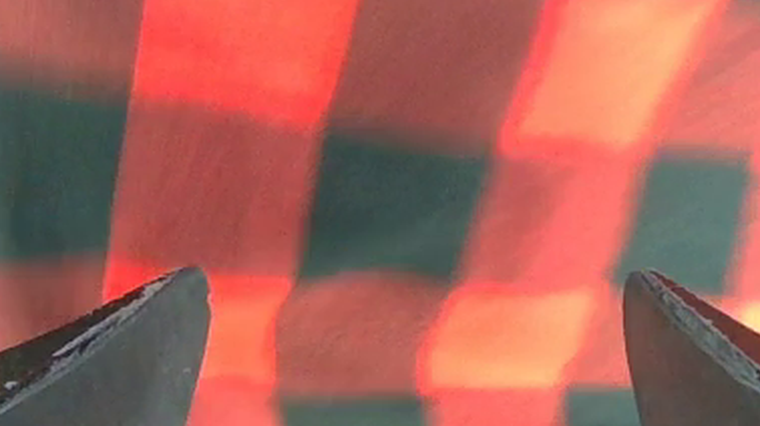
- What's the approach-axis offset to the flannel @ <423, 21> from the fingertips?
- Still 6.1 centimeters.
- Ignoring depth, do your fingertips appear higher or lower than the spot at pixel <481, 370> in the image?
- In the image, the fingertips appear higher than the spot at pixel <481, 370>.
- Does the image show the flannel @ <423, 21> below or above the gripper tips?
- In the image, the flannel @ <423, 21> is above the gripper tips.
